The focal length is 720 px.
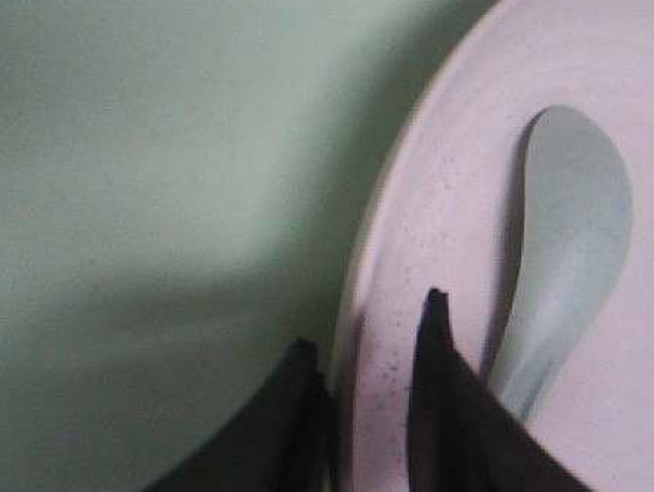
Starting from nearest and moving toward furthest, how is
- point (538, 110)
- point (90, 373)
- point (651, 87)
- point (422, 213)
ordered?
1. point (90, 373)
2. point (422, 213)
3. point (538, 110)
4. point (651, 87)

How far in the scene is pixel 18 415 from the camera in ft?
0.426

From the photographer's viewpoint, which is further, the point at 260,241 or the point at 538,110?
the point at 538,110

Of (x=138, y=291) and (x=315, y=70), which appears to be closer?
(x=138, y=291)

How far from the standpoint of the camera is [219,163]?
15.1 centimetres

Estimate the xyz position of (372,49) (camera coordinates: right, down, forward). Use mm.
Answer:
(11, -47, 172)

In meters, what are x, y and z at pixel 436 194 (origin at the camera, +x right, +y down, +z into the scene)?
(0.025, -0.012, 0.167)

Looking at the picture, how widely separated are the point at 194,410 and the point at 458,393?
0.060 meters

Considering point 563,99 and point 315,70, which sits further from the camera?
point 563,99

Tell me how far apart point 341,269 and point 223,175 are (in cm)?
3.4

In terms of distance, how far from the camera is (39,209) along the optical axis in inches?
5.29

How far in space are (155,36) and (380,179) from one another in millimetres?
53

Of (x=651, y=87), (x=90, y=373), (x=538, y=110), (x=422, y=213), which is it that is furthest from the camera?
(x=651, y=87)

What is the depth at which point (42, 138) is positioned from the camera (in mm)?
136

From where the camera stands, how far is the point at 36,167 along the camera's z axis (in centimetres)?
13.5

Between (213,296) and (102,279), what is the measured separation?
0.021m

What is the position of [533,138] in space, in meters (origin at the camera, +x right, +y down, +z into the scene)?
(0.053, -0.028, 0.181)

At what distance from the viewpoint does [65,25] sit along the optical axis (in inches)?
5.50

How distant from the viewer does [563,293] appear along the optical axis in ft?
0.571

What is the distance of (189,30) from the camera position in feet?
0.496

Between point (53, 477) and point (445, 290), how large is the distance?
8.8 centimetres

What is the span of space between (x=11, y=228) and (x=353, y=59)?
8.2 cm

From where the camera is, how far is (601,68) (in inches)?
7.69
